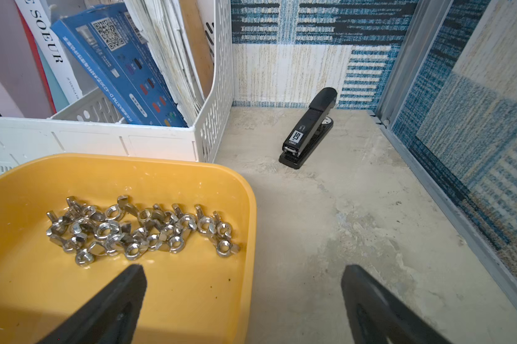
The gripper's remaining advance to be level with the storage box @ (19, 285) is 2.3 inches.
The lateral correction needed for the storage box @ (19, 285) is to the left.
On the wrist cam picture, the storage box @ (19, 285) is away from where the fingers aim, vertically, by 3.7 inches down.
